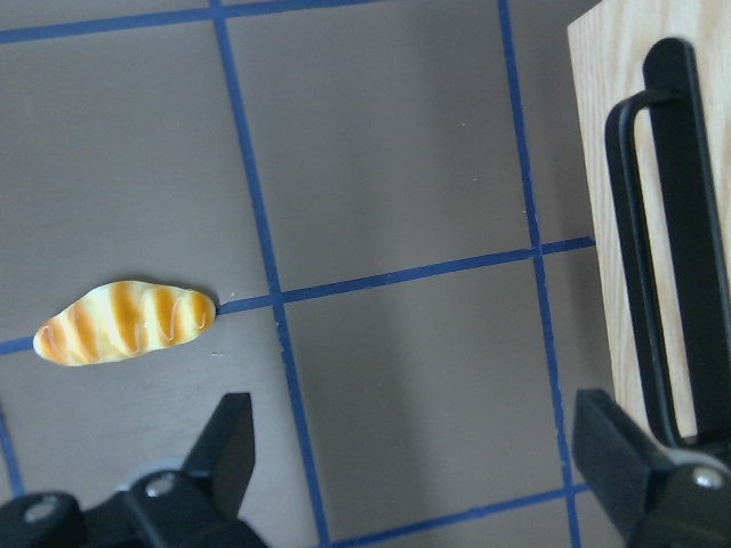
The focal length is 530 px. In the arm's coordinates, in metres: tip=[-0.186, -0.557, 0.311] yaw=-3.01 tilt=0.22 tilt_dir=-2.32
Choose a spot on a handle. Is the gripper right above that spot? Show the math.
Handle: pixel (671, 96)
Going straight down, the gripper lands at: (336, 293)
Offset right in the picture ≈ 0.157 m
Offset up in the picture ≈ 0.120 m
Picture right, in the arm's axes = (cos(yaw), sin(yaw)) = (cos(-3.01), sin(-3.01)) = (-0.991, -0.131)
Picture up, in the arm's axes = (-sin(yaw), cos(yaw)) = (0.131, -0.991)
Move = offset right × picture right + offset up × picture up = 0.157 × (-0.991, -0.131) + 0.120 × (0.131, -0.991) = (-0.140, -0.139) m
New position = tip + move = (-0.186, -0.557) + (-0.140, -0.139) = (-0.326, -0.696) m
Length of the move = √((-0.140)² + (-0.139)²) = 0.197 m
Lined up (within 0.02 m)? 0.197 ≥ 0.02, so no
